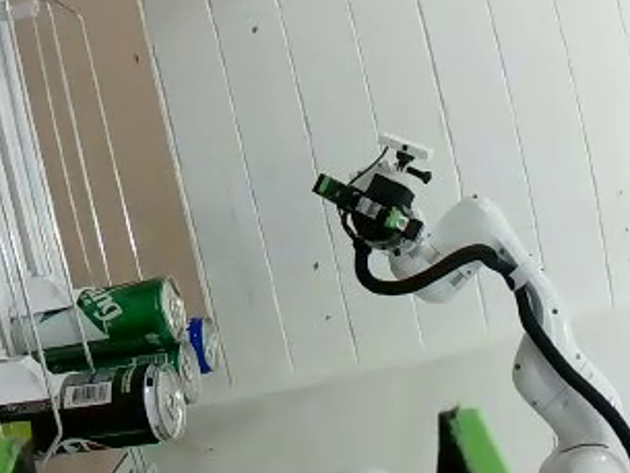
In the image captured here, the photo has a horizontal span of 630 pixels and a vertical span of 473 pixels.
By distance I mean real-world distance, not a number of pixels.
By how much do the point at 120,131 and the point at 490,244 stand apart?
517 millimetres

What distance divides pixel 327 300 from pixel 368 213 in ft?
3.833

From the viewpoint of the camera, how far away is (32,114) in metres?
0.679

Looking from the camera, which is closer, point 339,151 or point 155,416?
point 155,416

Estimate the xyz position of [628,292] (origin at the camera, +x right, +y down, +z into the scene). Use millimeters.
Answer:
(916, 166, 2059)

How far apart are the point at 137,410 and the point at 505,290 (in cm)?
172.9

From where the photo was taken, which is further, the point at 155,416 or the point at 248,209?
the point at 248,209

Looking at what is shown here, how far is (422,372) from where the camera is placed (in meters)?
2.119

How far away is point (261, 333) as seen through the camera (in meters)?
2.138

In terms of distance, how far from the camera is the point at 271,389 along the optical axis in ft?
7.071

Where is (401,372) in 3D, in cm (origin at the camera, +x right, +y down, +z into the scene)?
(25.1, 39.1, 212.5)

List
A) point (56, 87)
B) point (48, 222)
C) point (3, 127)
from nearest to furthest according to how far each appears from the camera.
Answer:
point (3, 127) → point (48, 222) → point (56, 87)

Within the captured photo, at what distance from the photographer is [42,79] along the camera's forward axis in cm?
71.0

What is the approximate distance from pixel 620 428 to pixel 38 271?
2.531 feet

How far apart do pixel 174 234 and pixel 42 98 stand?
0.402 metres

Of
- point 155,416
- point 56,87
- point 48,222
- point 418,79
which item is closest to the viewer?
point 155,416

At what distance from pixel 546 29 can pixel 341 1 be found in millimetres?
582

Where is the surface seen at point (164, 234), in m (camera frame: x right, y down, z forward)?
(-0.207, -0.002, 1.018)

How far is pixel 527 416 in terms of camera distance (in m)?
2.112

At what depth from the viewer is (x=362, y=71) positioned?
2.031 metres

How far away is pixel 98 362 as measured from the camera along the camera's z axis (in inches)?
21.99

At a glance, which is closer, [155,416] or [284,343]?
[155,416]

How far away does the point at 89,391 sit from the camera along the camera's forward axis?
481mm
